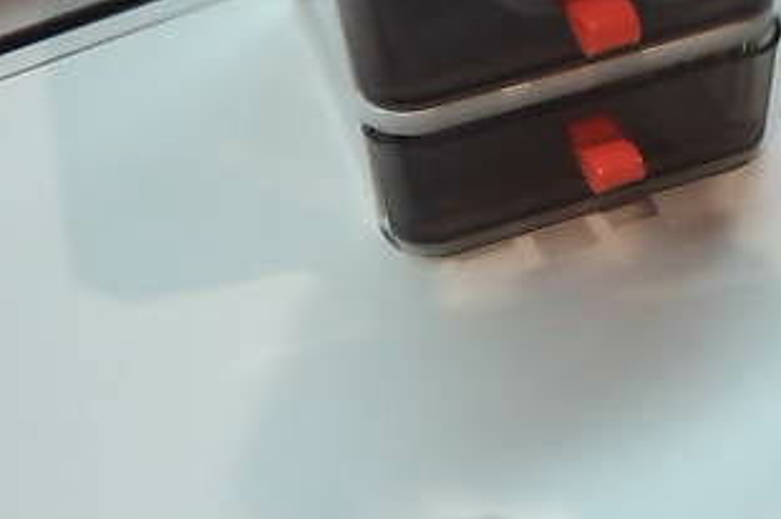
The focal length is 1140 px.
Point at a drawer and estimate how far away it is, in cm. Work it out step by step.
Pixel: (482, 182)
Edge pixels: (379, 198), (766, 96)
Apparent size = √((766 − 379)² + (198 − 96)²) = 400 px
Real size ≈ 12.6 cm
Depth = focal length × real size / apparent size = 1140 × 12.6 / 400 = 35.9 cm
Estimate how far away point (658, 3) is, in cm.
32.8
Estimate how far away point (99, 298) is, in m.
0.34
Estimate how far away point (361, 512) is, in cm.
28.8
